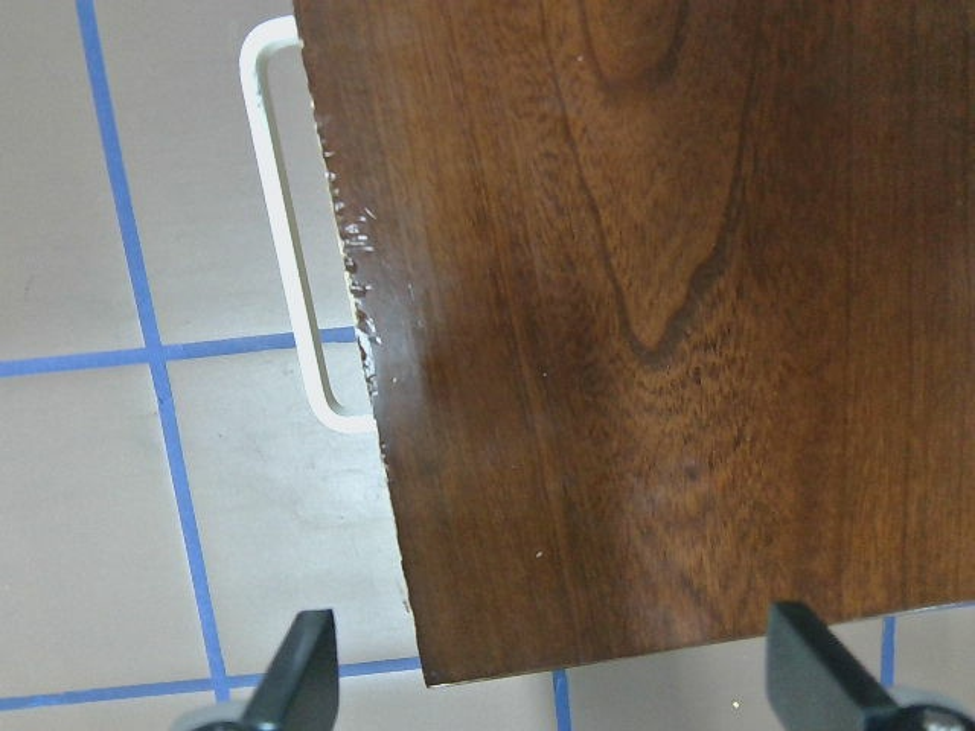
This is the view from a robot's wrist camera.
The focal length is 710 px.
the white handle at (276, 34) depth from viewpoint	0.272m.
lateral and vertical fingertip move to the white handle at (276, 34)	Left: 0.096m, up: 0.173m.
